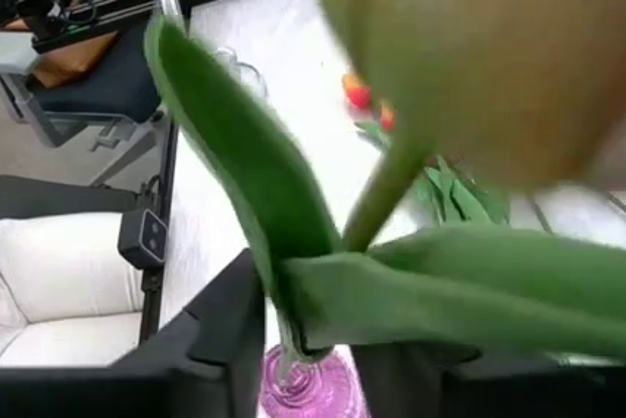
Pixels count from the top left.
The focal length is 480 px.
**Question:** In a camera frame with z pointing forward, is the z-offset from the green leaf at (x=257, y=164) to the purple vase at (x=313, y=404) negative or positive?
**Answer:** positive

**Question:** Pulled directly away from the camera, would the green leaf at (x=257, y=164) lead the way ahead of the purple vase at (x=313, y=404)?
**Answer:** no

